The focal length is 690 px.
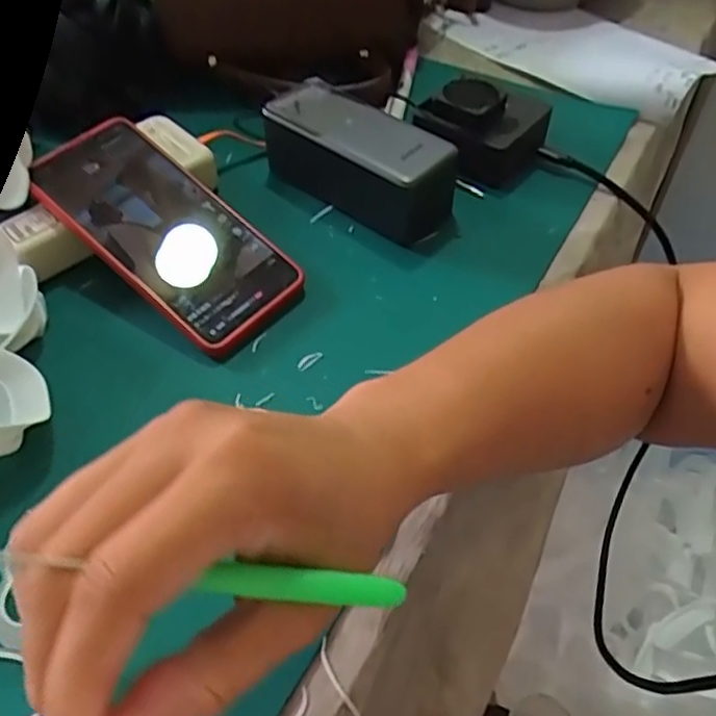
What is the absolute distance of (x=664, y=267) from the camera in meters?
0.367

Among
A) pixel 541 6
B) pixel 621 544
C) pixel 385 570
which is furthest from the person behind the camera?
pixel 621 544

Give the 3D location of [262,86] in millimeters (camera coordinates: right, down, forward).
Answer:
(-72, -205, 522)

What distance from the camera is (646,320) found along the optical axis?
341 millimetres

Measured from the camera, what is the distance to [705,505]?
81.0 centimetres

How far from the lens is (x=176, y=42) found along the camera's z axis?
0.537m

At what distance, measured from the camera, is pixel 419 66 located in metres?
0.572

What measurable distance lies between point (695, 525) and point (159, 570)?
816 mm

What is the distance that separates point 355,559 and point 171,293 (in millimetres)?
239

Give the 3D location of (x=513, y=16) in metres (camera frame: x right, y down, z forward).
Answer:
(0.139, -0.306, 0.617)

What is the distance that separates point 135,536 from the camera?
158 mm

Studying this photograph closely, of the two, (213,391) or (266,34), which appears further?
(266,34)

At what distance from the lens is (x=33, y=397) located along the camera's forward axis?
353 millimetres

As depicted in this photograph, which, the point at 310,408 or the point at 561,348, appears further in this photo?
the point at 310,408

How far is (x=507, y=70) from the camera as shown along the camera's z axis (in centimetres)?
57.0

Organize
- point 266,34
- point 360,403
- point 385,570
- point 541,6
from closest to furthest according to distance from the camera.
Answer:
point 360,403 < point 385,570 < point 266,34 < point 541,6

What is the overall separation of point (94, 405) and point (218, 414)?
202 mm

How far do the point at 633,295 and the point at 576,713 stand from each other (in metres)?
0.347

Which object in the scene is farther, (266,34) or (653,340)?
(266,34)

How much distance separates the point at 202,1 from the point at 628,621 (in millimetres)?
699

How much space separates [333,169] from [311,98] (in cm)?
6.0

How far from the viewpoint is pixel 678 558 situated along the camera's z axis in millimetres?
771

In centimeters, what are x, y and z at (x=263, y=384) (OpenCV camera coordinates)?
(-5.1, 1.4, 37.1)
